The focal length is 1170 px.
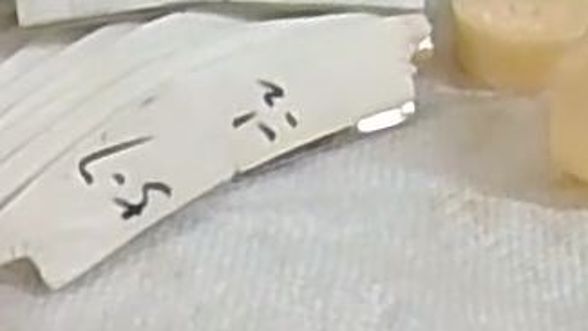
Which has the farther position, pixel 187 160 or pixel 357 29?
pixel 357 29

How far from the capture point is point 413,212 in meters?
0.358

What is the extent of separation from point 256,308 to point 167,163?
50mm

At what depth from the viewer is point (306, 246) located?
1.136 ft

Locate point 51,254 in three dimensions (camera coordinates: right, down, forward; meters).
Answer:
(-0.068, 0.025, 0.329)

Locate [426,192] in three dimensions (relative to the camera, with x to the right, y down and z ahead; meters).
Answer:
(0.040, 0.008, 0.361)

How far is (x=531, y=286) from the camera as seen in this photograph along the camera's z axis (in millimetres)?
335

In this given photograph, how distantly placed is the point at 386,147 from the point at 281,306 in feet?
0.244

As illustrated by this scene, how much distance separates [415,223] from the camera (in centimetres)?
35.5

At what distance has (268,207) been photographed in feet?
1.173

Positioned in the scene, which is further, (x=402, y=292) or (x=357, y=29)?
(x=357, y=29)

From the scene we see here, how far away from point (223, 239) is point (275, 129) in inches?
1.51

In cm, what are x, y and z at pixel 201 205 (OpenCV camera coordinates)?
(-2.8, 1.2, 35.4)

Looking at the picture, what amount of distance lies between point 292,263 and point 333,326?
0.086 ft

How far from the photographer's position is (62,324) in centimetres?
32.7

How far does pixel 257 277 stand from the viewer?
13.19 inches

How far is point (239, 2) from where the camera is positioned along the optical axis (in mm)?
378

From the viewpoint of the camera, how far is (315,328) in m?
0.322

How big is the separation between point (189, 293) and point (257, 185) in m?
0.046

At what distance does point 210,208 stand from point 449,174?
74 mm
